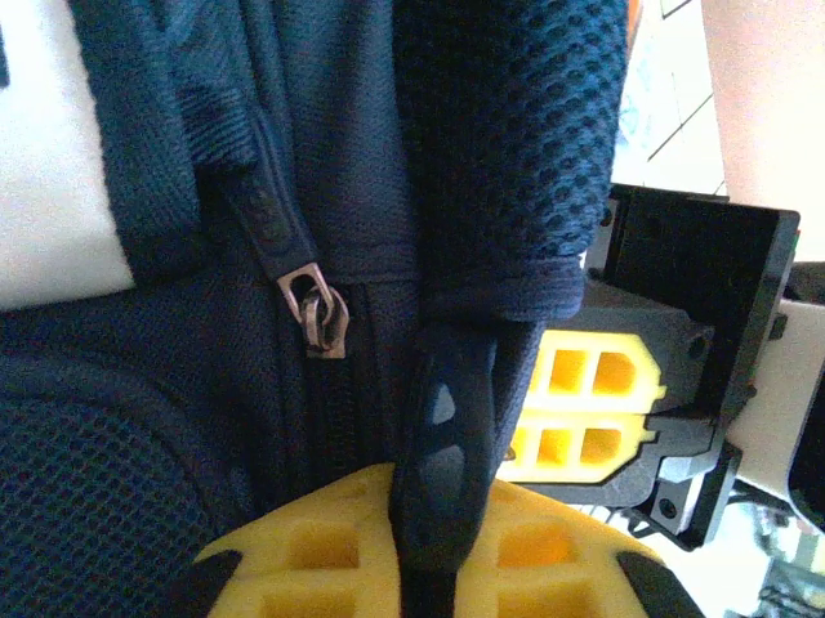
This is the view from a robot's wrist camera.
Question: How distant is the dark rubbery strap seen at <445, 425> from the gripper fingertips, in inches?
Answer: About 1.2in.

